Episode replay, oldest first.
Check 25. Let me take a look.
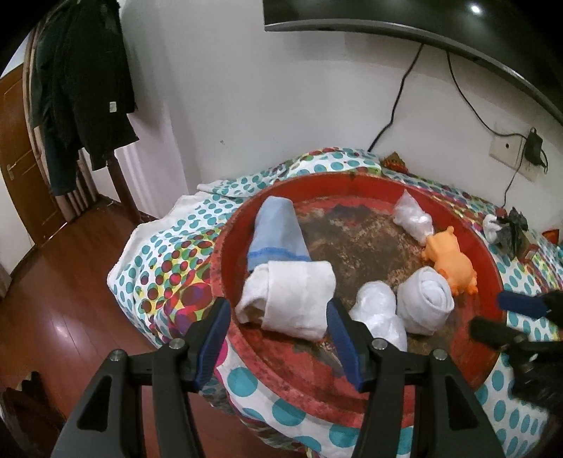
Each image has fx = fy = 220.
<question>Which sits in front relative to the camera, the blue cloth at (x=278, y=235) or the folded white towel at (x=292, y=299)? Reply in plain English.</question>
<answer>The folded white towel is closest.</answer>
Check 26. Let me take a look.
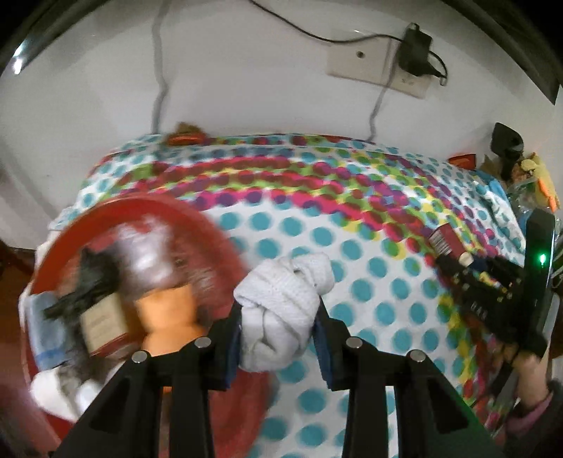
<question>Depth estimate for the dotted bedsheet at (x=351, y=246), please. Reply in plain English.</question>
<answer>Depth: 22.0 centimeters.</answer>
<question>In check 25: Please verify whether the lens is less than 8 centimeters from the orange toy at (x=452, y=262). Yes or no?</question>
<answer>No.</answer>
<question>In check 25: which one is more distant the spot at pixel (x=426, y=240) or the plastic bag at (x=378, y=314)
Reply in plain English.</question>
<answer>The spot at pixel (x=426, y=240) is more distant.</answer>
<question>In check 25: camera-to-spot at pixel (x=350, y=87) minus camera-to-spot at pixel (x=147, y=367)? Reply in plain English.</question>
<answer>The gap is 29.8 centimeters.</answer>
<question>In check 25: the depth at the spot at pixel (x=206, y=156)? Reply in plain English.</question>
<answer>The spot at pixel (x=206, y=156) sits about 69.2 centimeters away.</answer>
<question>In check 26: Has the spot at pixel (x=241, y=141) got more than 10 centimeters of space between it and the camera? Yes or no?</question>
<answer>Yes.</answer>
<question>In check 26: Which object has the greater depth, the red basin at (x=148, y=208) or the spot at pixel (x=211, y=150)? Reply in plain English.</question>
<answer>Farther: the spot at pixel (x=211, y=150)</answer>
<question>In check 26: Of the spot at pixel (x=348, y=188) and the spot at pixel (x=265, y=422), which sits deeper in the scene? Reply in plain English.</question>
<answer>That's the spot at pixel (x=348, y=188).</answer>
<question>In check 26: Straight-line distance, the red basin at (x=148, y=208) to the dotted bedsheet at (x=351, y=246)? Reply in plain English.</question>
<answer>About 22.8 centimeters, straight-line.</answer>
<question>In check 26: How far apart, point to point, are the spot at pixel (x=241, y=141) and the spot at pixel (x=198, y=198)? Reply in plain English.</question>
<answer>approx 13.2 centimeters</answer>
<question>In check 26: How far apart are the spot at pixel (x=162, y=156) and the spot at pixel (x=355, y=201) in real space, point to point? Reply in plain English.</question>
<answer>That's roughly 29.8 centimeters.</answer>
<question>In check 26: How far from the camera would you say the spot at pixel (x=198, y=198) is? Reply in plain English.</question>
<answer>Roughly 25.1 centimeters from the viewpoint.</answer>
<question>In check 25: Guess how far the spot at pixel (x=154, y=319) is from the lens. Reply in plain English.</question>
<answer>Around 28.2 centimeters.</answer>
